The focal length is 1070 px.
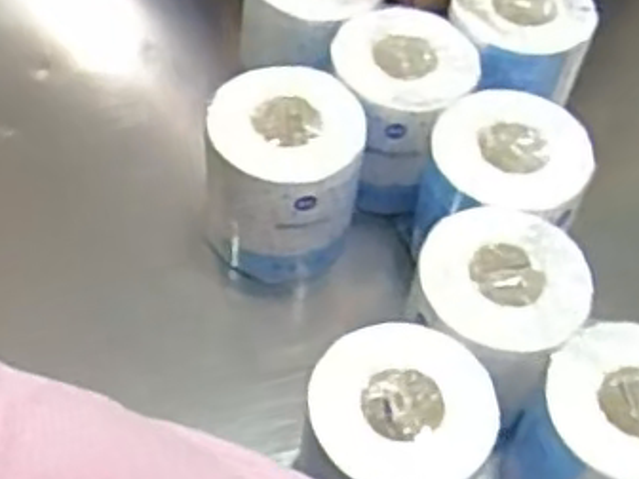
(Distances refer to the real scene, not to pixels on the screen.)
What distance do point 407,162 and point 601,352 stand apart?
206 millimetres

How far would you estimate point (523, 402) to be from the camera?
0.665 metres

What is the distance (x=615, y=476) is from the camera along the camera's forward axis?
1.829 ft

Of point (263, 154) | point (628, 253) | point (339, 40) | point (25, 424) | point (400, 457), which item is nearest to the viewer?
point (25, 424)

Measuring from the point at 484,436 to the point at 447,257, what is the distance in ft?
0.382

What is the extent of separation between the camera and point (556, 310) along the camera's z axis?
611mm

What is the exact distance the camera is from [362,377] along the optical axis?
22.50 inches

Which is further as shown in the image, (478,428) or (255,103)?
(255,103)

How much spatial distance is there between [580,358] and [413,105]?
0.209 metres

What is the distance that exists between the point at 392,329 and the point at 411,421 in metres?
0.055

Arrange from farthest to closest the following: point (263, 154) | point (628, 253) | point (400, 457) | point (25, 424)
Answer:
point (628, 253) → point (263, 154) → point (400, 457) → point (25, 424)

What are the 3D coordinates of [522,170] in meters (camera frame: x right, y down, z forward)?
(0.126, -0.043, 0.680)

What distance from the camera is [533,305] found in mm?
615

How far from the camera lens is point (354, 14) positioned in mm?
760

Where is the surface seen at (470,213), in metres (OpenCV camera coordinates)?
(0.090, -0.015, 0.650)

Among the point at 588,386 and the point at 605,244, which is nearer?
the point at 588,386

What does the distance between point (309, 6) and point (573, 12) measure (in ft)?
0.610

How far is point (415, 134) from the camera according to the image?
2.362 ft

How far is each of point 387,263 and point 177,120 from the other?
0.512m

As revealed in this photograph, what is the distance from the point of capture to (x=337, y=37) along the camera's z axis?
29.41 inches

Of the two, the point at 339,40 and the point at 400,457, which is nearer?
the point at 400,457

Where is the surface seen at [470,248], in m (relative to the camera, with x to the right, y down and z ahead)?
(0.088, 0.005, 0.636)

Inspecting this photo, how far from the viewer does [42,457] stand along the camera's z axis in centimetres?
27.2
